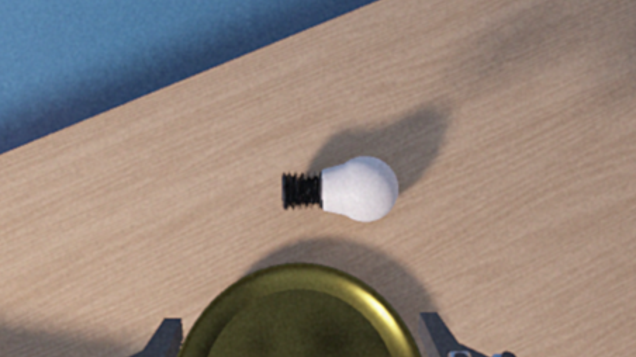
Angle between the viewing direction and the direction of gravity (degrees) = 21
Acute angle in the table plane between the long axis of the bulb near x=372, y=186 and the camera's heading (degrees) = 87
